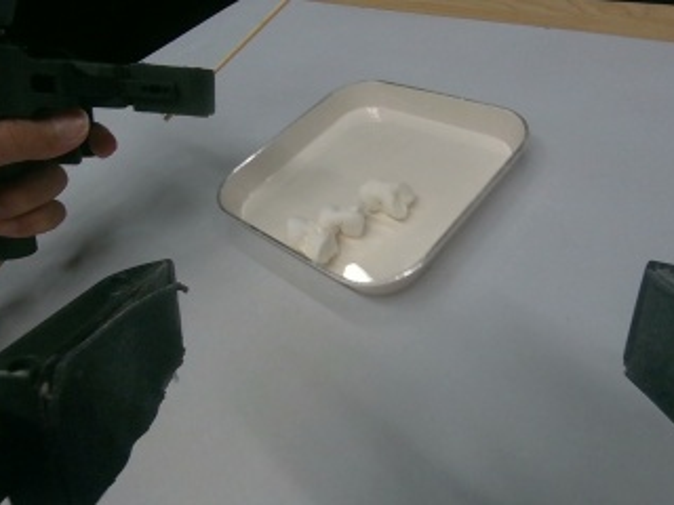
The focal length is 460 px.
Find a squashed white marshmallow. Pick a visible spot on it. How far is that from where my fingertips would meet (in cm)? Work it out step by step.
Where the fingertips would meet: pixel (391, 278), depth ~ 11.2 cm
Squashed white marshmallow: pixel (384, 196), depth ~ 25.6 cm
Forward = object depth - fingertip depth = 25.6 - 11.2 = 14.4 cm
Right of the fingertips ~ 0.7 cm
Down from the fingertips ~ -3.7 cm
Total distance = sqrt(forward**2 + right**2 + down**2) = sqrt(14.4**2 + 0.7**2 + (-3.7)**2) = 14.9 cm
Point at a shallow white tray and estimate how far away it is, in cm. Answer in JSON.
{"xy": [384, 131], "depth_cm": 31.7}
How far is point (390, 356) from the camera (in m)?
0.20
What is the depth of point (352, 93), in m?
0.34
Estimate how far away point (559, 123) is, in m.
0.28
